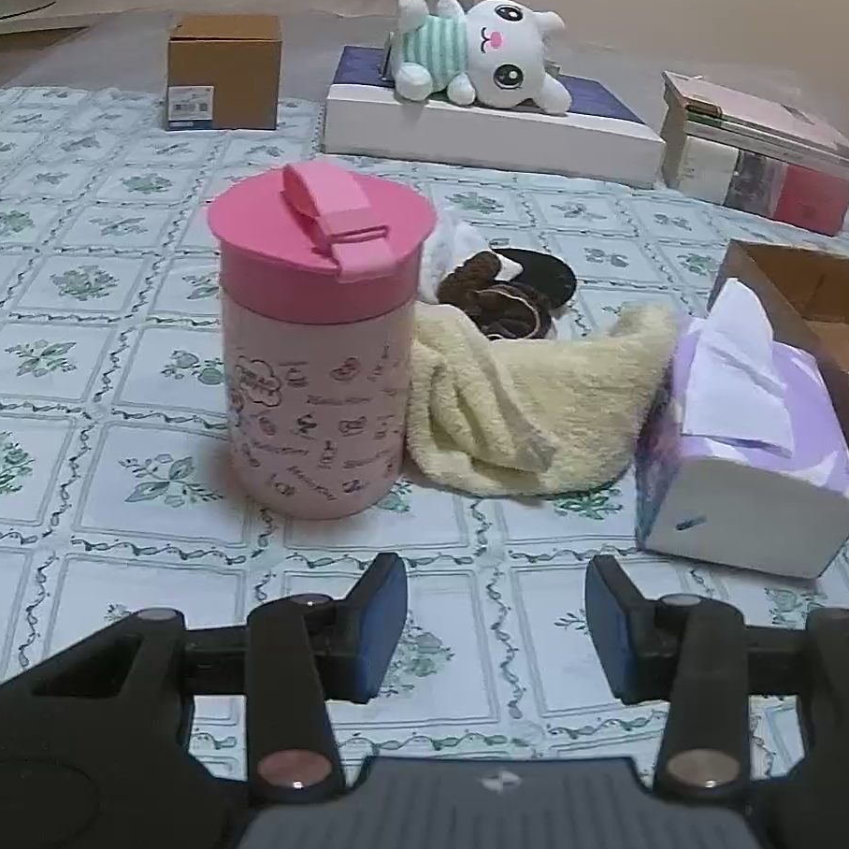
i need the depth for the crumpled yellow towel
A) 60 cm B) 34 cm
B)
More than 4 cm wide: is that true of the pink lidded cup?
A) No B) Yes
B)
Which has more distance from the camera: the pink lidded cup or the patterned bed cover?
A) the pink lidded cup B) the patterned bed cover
B)
